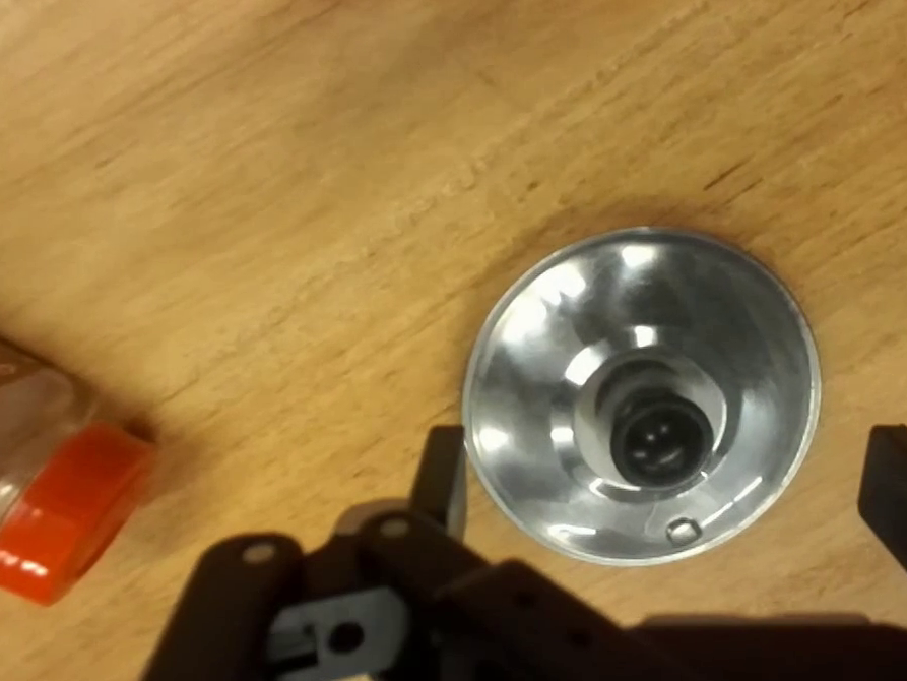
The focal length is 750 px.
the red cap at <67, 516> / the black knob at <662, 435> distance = 0.136 m
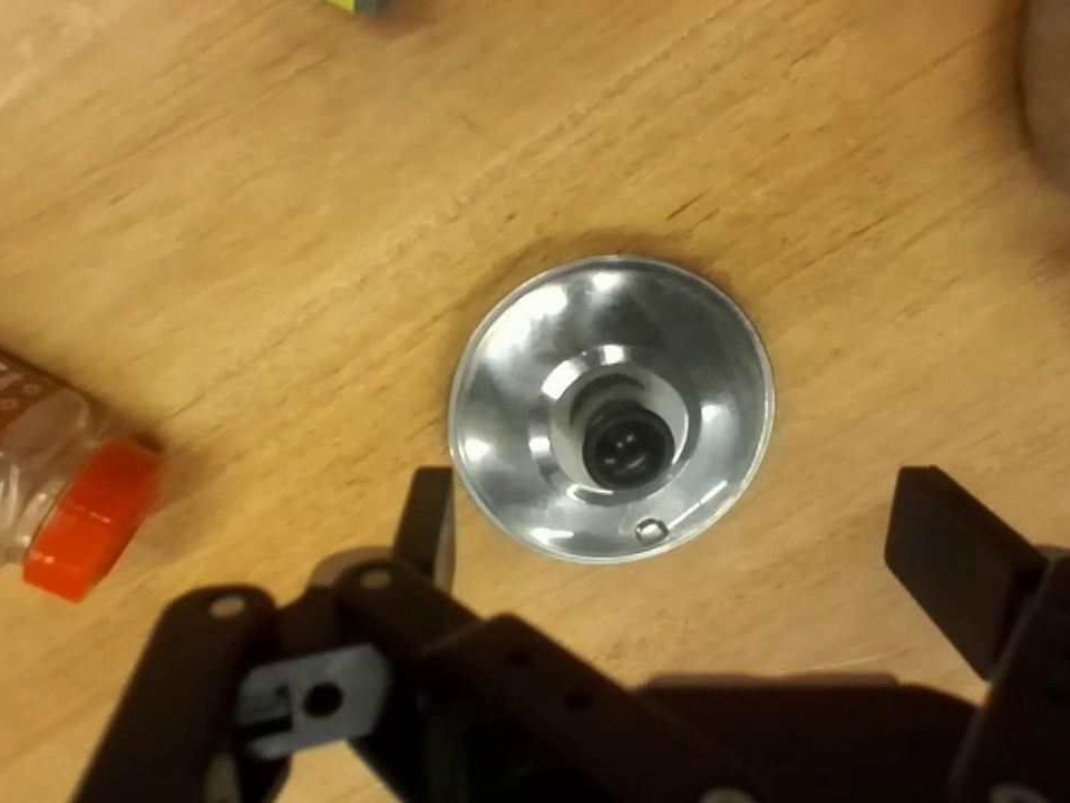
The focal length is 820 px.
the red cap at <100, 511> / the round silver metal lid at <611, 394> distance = 0.134 m
